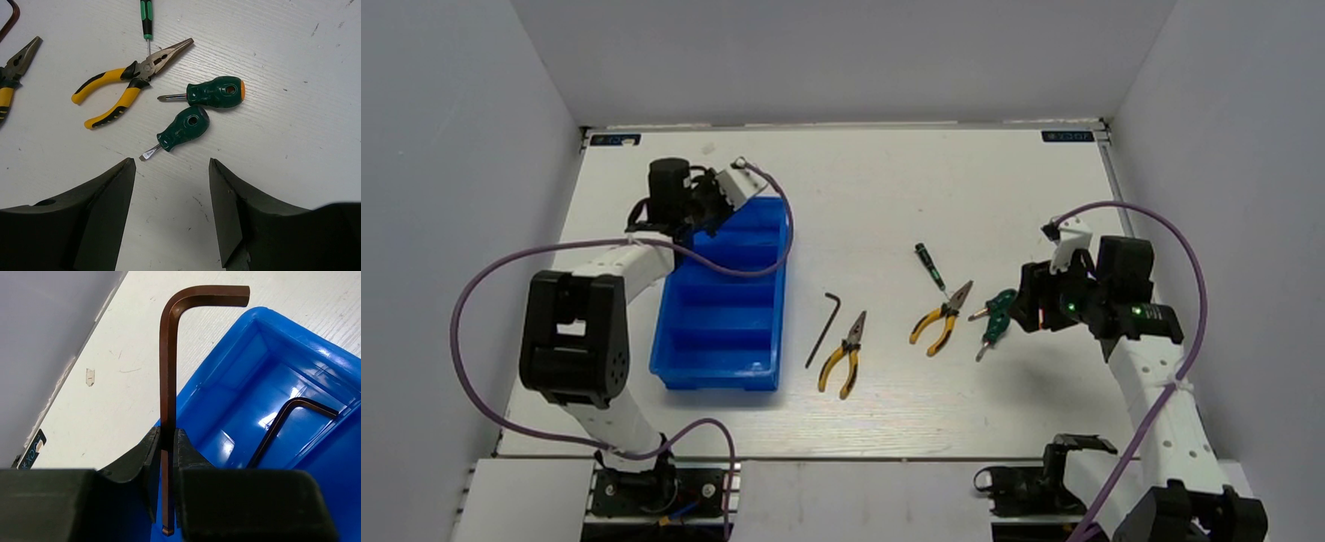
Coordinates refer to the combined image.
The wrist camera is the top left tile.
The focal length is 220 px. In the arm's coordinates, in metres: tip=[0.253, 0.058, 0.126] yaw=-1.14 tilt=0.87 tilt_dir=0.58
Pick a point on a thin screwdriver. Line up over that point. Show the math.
Thin screwdriver: pixel (145, 13)
Going straight down, the gripper lands at: (192, 150)
Gap right in the picture ~ -0.053 m
Gap up in the picture ~ 0.158 m
Picture right, in the arm's axes = (cos(yaw), sin(yaw)) = (cos(-1.14), sin(-1.14)) = (0.418, -0.909)
Picture up, in the arm's axes = (-sin(yaw), cos(yaw)) = (0.909, 0.418)
Move = gap right * picture right + gap up * picture up = -0.053 * (0.418, -0.909) + 0.158 * (0.909, 0.418) = (0.121, 0.114) m
Goal = tip + move = (0.253, 0.058) + (0.121, 0.114) = (0.374, 0.172) m
Length of the move = sqrt(0.121**2 + 0.114**2) = 0.166 m
Already lined up (within 0.02 m)? 0.166 >= 0.02, so no
